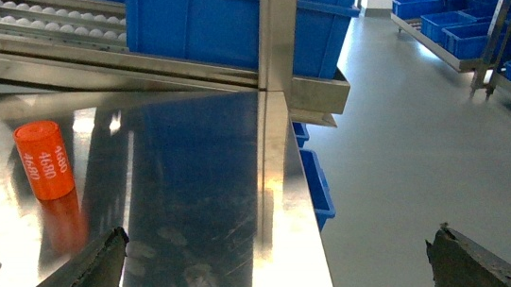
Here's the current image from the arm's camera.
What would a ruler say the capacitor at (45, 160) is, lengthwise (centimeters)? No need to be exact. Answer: That's around 9 cm.
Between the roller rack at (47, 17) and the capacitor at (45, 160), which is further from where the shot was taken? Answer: The roller rack is farther.
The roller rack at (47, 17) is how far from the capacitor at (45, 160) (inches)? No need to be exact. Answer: About 31 in.
